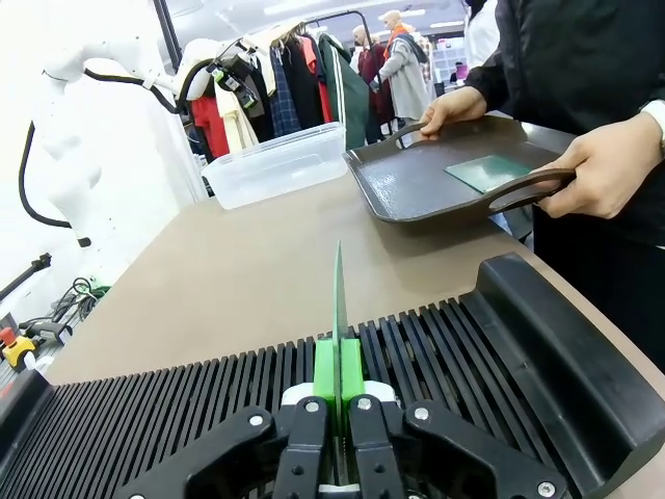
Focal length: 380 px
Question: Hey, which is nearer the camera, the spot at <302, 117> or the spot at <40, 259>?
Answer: The spot at <40, 259>

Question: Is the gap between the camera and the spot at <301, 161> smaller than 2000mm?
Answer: Yes

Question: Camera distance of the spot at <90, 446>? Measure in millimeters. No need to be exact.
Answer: About 210mm

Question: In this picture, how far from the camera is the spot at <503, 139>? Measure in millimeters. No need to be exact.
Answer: About 520mm

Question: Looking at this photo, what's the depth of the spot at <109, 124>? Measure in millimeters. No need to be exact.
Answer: About 1673mm

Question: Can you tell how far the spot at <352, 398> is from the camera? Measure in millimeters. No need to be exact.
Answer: About 110mm

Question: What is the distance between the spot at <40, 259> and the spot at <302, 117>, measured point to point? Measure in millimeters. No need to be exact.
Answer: About 1413mm

